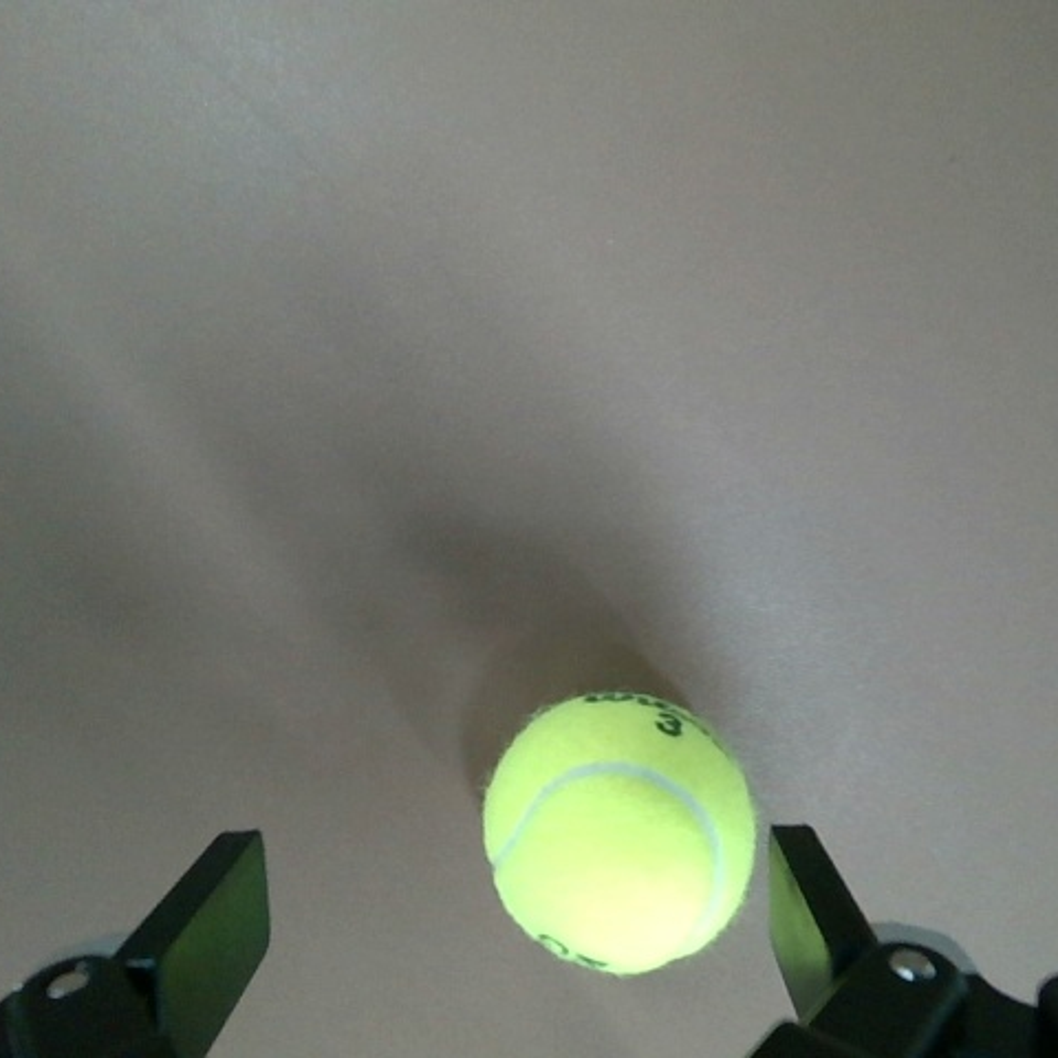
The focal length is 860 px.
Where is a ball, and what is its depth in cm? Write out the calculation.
Pixel: (620, 829)
Endpoints: (519, 732), (720, 933)
Size in pixels = √((720 − 519)² + (933 − 732)²) = 284 px
Physical size ≈ 6.4 cm
Depth = focal length × physical size / size in pixels = 860 × 6.4 / 284 = 19.4 cm
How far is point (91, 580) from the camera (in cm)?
24.6
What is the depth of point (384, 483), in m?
0.244
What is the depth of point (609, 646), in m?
0.242
